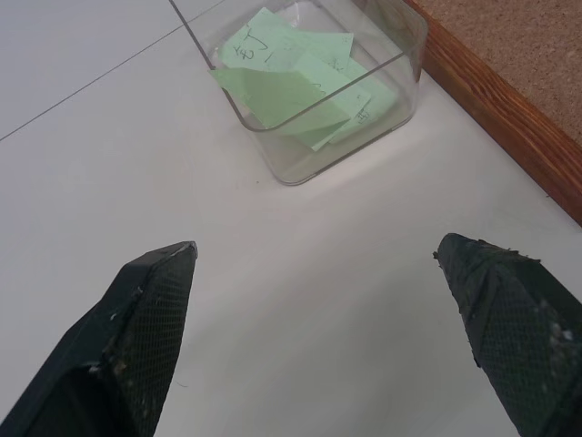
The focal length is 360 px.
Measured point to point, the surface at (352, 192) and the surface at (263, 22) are 5.9 inches apart.
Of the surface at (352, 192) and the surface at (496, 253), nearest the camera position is the surface at (496, 253).
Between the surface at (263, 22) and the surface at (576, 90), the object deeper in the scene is the surface at (263, 22).
